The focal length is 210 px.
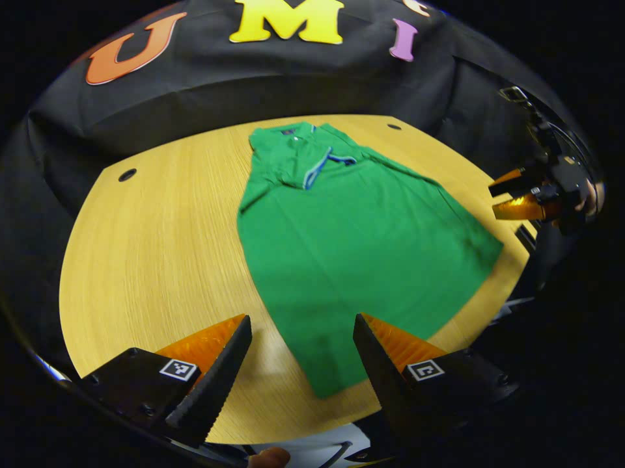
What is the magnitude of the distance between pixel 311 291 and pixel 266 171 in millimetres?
221

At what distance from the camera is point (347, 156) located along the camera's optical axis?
35.4cm

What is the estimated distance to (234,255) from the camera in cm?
21.8

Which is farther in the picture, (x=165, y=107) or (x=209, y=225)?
(x=165, y=107)

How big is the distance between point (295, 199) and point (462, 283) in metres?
0.261

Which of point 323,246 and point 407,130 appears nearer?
point 323,246

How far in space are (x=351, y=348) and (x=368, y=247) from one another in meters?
0.129

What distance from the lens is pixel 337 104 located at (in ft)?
1.872

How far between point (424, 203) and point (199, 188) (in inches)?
14.41

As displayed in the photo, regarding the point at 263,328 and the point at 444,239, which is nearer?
the point at 263,328

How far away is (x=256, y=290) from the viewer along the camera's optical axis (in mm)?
194

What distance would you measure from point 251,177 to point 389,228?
0.219 meters

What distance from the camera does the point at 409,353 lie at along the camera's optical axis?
8.4 cm

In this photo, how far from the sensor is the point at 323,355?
15.4 cm

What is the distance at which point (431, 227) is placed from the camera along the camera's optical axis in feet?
0.876

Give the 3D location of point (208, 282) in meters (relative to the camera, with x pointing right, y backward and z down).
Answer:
(-0.108, -0.191, 0.057)

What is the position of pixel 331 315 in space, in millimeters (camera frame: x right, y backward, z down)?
(19, -181, 87)

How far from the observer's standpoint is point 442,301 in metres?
0.195

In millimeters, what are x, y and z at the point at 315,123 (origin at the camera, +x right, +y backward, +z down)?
(11, -514, -356)

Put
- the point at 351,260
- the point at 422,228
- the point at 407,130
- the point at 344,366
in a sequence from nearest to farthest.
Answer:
the point at 344,366 → the point at 351,260 → the point at 422,228 → the point at 407,130

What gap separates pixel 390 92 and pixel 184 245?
875mm

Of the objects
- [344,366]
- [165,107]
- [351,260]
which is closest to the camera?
[344,366]

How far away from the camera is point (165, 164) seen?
0.344 meters
